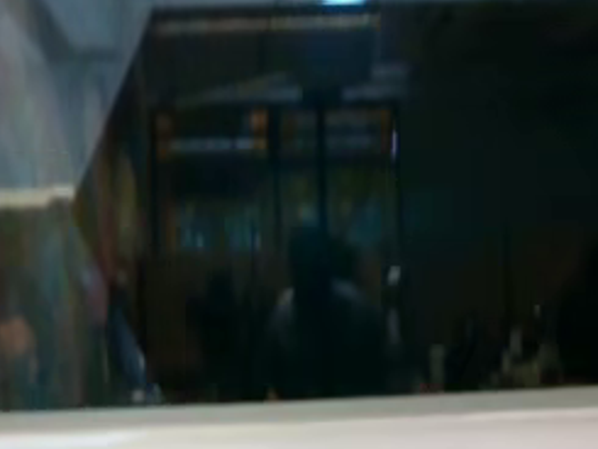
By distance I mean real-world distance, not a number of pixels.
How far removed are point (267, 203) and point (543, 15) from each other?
36.6 centimetres

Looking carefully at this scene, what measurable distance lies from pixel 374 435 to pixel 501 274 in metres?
0.23

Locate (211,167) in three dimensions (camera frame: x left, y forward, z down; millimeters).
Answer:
(99, 876, -62)

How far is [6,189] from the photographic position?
862 mm

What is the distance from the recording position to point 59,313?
0.86 meters

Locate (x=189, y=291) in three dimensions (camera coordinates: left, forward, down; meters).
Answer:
(0.122, 0.863, 0.074)

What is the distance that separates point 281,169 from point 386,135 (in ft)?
0.40

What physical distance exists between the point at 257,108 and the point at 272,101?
0.02m

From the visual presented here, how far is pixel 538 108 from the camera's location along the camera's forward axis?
2.949 ft

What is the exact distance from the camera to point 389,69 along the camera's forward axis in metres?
0.89

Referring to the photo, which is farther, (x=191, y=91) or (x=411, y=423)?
(x=191, y=91)

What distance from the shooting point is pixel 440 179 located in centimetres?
88.6

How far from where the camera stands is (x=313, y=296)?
0.87m

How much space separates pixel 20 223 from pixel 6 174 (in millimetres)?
57

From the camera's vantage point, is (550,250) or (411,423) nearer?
(411,423)

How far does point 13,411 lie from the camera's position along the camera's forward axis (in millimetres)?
839

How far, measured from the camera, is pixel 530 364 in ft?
2.86

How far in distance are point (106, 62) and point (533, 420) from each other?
595mm

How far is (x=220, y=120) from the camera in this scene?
0.88 m

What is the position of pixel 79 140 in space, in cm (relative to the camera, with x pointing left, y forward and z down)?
(24.5, 87.1, -9.3)
